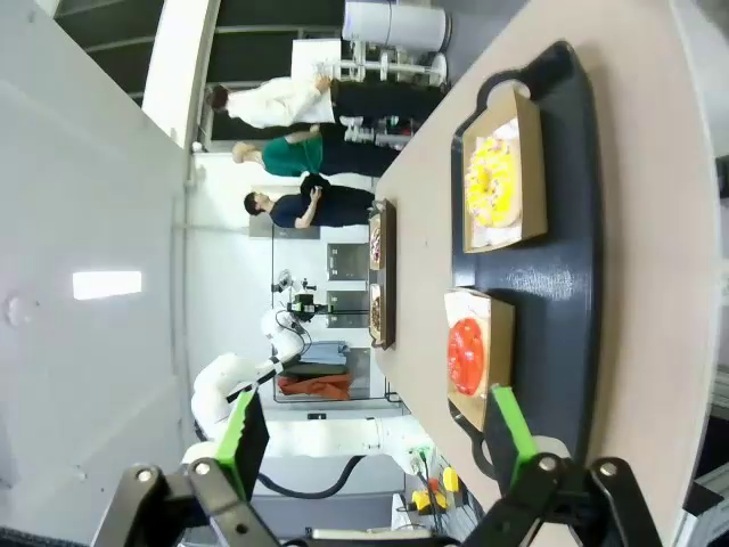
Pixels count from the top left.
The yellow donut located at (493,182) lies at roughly 0.389 metres from the camera.
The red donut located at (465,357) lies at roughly 0.462 metres from the camera.
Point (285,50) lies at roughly 4.235 metres from the camera.
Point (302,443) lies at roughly 1.103 metres from the camera.
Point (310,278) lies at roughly 4.608 metres from the camera.
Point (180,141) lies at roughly 4.000 metres from the camera.
